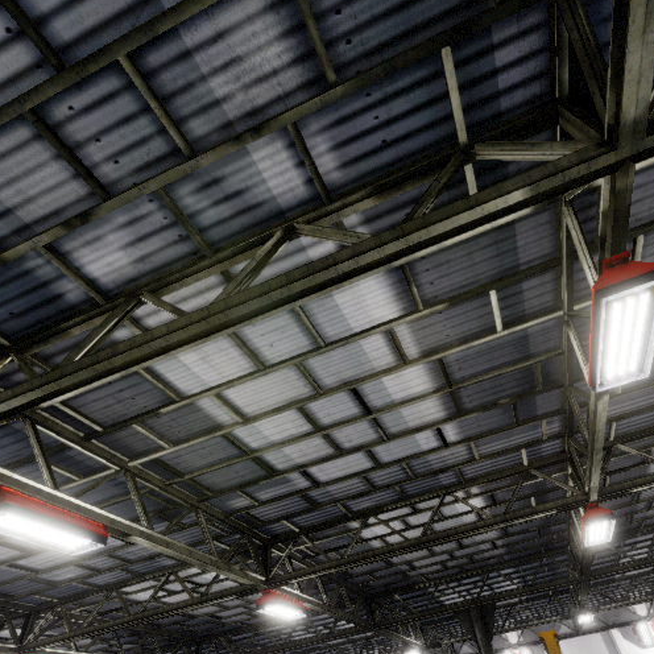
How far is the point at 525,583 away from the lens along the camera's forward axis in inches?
658

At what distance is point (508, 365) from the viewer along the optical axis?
6.60 m

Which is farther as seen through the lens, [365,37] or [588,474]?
[588,474]

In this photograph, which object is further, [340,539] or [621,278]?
[340,539]

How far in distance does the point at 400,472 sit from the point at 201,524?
14.0 ft

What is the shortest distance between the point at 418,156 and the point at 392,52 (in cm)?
92

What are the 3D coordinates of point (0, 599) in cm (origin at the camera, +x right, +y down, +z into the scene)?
(-880, 743, 1170)

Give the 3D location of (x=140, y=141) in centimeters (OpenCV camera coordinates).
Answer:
(-164, -163, 400)

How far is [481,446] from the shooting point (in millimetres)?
8360

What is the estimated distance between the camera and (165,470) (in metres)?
7.89

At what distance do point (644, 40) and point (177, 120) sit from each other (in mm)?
3522

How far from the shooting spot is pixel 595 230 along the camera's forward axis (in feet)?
16.3

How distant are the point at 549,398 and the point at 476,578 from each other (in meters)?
11.9

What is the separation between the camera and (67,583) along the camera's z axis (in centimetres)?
1122

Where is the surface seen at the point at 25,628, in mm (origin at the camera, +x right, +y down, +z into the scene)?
(-8353, 8452, 11935)

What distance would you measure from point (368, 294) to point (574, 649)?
29.2 meters

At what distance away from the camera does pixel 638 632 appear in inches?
833

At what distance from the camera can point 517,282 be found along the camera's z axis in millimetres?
5437

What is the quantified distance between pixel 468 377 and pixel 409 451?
2.34 m

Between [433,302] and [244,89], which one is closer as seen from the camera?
[244,89]

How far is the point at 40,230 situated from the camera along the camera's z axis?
451cm

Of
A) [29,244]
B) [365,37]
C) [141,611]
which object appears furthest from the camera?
[141,611]

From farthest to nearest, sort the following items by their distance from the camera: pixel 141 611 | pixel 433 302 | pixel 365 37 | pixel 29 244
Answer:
pixel 141 611 → pixel 433 302 → pixel 29 244 → pixel 365 37
